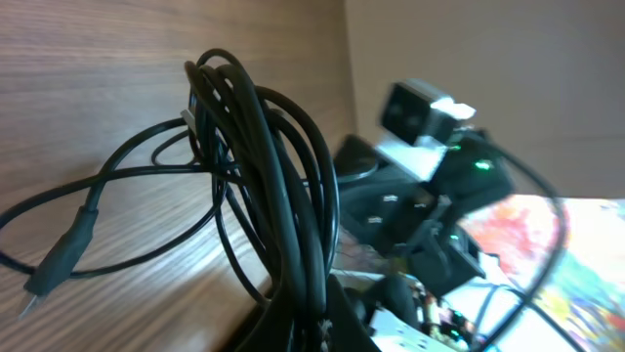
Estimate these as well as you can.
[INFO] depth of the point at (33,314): 229mm
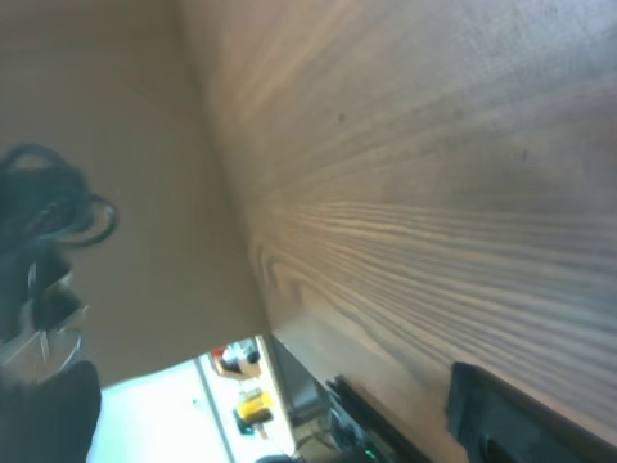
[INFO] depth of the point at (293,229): 519mm
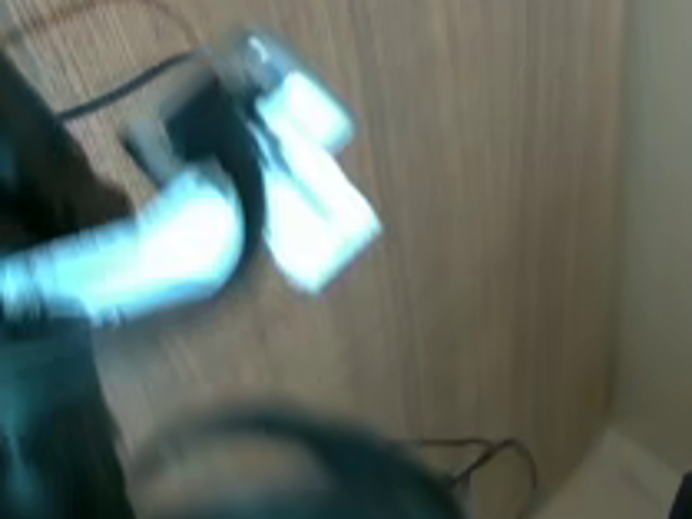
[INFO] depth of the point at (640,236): 885mm
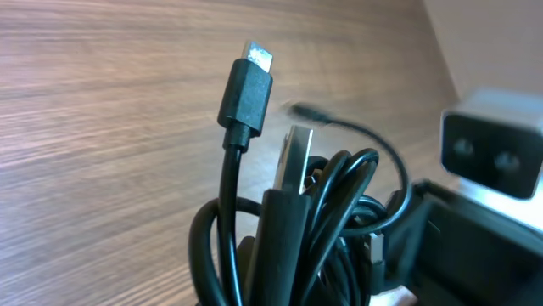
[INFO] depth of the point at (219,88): 323mm
